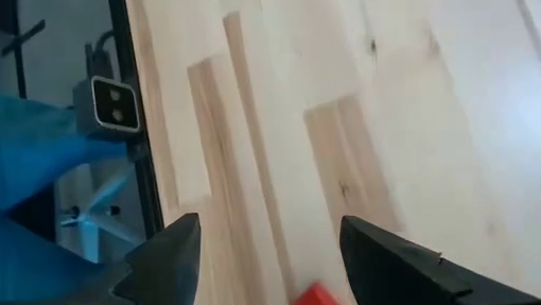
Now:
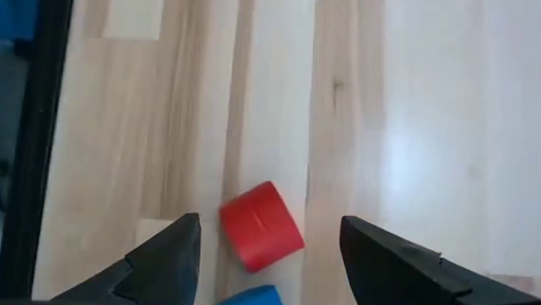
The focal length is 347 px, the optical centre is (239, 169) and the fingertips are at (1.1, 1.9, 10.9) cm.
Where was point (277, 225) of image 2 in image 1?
out of view
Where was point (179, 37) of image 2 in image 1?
[223, 187]
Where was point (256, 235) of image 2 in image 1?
out of view
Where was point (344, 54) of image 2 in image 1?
[341, 161]
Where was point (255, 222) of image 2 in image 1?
out of view
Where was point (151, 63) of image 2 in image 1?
[212, 212]
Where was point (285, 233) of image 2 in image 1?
out of view
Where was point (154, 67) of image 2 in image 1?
[215, 214]
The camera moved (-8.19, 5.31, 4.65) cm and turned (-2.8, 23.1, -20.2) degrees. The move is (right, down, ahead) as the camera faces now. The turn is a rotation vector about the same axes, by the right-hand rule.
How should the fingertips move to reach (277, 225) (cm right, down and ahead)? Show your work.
Same point in image 1: out of view, so can't triangulate
Depth ≈ 15.9 cm
Right of the camera = (x - centre x) * depth / focal length = (277 - 239) * 15.9 / 347 = 1.7 cm
Down from the camera = (y - centre y) * depth / focal length = (225 - 169) * 15.9 / 347 = 2.6 cm
Offset = (right, down, depth) - fingertips = (1.7, 2.6, 15.9) - (1.1, 1.9, 10.9) = (0.6, 0.7, 5.0) cm
Between the fingers? no
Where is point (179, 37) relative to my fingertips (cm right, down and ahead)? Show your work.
Same point in image 1: (223, 187)
Lens distortion: small
With the camera's turn undone = (223, 187) rotated by (2.8, -23.1, 20.2) degrees = (72, 137)
Shift in x = 72 - 179 = -107 px
Pixels from centre = 72 - 239 = -167 px
Depth = (focal length * move right - pixels from centre * move ahead) / shift = (347 * (-8.19) - (-167) * 4.65) / (-107) = (-2841.93 - (-776.55)) / (-107) = -2065.38 / (-107) = 19.3 cm
Right of the camera = (x - centre x) * depth / focal length = (179 - 239) * 19.3 / 347 = -3.3 cm
Down from the camera = (y - centre y) * depth / focal length = (37 - 169) * 19.3 / 347 = -7.3 cm
Offset = (right, down, depth) - fingertips = (-3.3, -7.3, 19.3) - (1.1, 1.9, 10.9) = (-4.4, -9.2, 8.4) cm
Between the fingers? no
